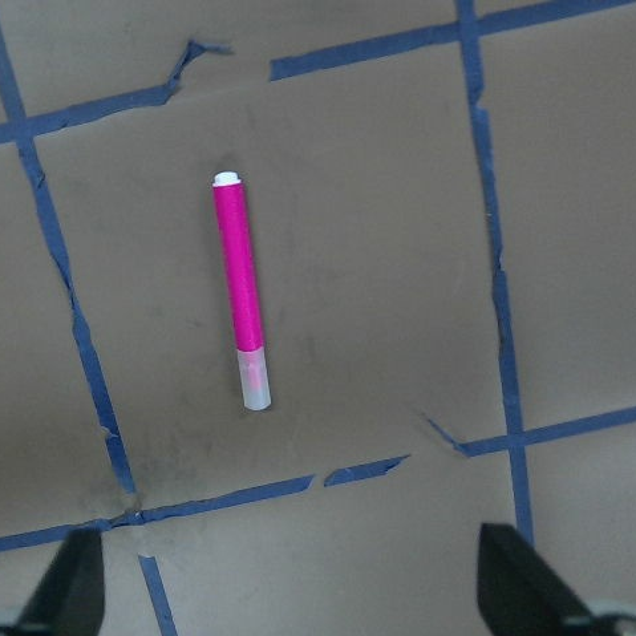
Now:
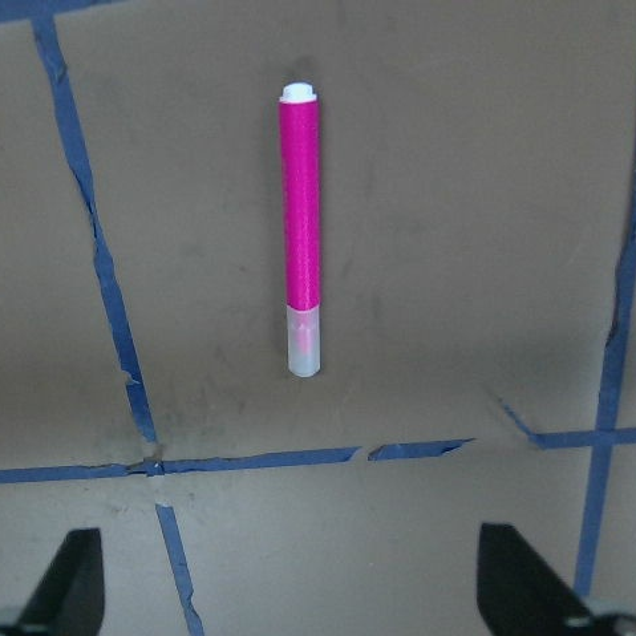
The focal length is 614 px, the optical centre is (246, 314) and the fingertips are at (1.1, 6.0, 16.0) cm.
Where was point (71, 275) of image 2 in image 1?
[53, 344]
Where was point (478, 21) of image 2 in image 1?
[352, 118]
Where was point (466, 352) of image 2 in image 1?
[389, 377]
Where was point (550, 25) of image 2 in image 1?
[404, 117]
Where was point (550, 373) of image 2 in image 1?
[460, 387]
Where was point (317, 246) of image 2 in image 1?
[256, 297]
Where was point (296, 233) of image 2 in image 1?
[237, 286]
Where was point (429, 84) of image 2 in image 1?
[324, 165]
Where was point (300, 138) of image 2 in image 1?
[232, 212]
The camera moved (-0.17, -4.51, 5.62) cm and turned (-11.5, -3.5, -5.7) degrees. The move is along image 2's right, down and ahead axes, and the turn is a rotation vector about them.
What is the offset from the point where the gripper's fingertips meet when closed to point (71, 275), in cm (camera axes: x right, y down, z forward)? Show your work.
Match in image 1: (53, 344)
Lens distortion: small
Corrected for the turn = (53, 344) rotated by (11.5, 3.5, 5.7) degrees = (95, 203)
Disparity in y = 203 - 275 = -72 px
Pixels from centre = 203 - 314 = -111 px
Depth = (focal length * move down - pixels from centre * move ahead) / disparity = (614 * (-4.51) - (-111) * 5.62) / (-72) = (-2769.14 - (-623.82)) / (-72) = -2145.32 / (-72) = 29.8 cm
Right of the camera = (x - centre x) * depth / focal length = (71 - 246) * 29.8 / 614 = -8.5 cm
Down from the camera = (y - centre y) * depth / focal length = (275 - 314) * 29.8 / 614 = -1.9 cm
From the fingertips = (right, down, depth) - fingertips = (-8.5, -1.9, 29.8) - (1.1, 6.0, 16.0) = (-9.6, -7.9, 13.8) cm
If I closed now, would that point be between the fingertips? no
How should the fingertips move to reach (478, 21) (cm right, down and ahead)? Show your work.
Match in image 1: (352, 118)
Lens distortion: small
Corrected for the turn = (352, 118) rotated by (11.5, 3.5, 5.7) degrees = (430, -18)
Disparity in x = 430 - 478 = -48 px
Pixels from centre = 430 - 246 = 184 px
Depth = (focal length * move right - pixels from centre * move ahead) / disparity = (614 * (-0.17) - 184 * 5.62) / (-48) = (-104.38 - 1034.08) / (-48) = -1138.46 / (-48) = 23.7 cm
Right of the camera = (x - centre x) * depth / focal length = (478 - 246) * 23.7 / 614 = 9.0 cm
Down from the camera = (y - centre y) * depth / focal length = (21 - 314) * 23.7 / 614 = -11.3 cm
From the fingertips = (right, down, depth) - fingertips = (9.0, -11.3, 23.7) - (1.1, 6.0, 16.0) = (7.9, -17.3, 7.7) cm
If I closed now, would that point be between the fingertips? no
